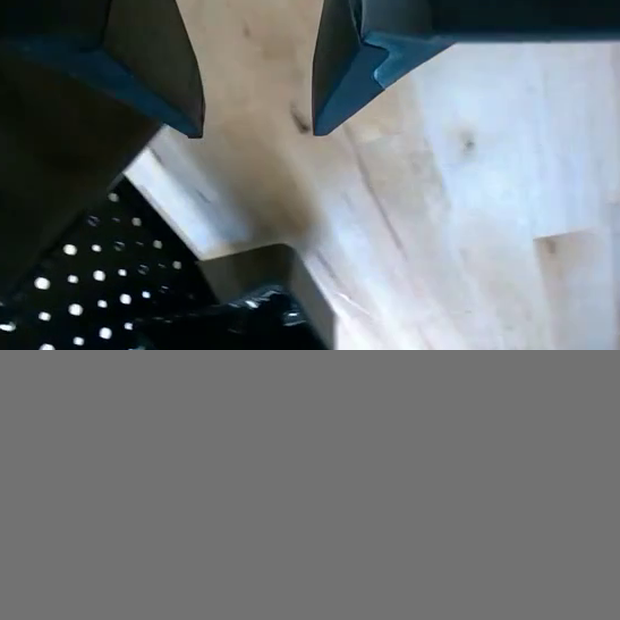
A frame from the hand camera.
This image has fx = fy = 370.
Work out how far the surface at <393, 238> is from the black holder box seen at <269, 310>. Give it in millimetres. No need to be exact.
107 mm

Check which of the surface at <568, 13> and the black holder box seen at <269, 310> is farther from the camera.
The black holder box seen at <269, 310>

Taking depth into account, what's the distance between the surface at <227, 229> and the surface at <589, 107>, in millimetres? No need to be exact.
257 mm

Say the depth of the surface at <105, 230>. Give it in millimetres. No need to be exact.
234 mm

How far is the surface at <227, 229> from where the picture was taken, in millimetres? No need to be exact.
310 mm

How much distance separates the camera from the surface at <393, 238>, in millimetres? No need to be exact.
284 mm

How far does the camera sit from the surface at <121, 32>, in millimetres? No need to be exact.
62 mm

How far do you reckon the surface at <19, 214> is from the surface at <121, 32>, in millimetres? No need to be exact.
105 mm

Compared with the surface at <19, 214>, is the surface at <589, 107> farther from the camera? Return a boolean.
True

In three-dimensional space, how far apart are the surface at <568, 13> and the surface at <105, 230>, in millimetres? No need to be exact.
260 mm

